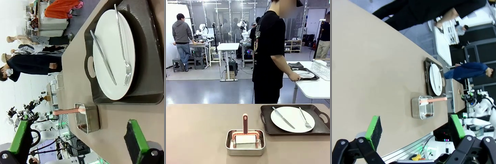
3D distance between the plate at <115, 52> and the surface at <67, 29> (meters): 4.42
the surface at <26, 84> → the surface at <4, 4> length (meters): 2.21
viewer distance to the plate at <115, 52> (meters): 0.48
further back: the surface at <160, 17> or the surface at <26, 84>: surface at <26, 84>
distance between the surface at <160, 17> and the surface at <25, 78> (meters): 4.44
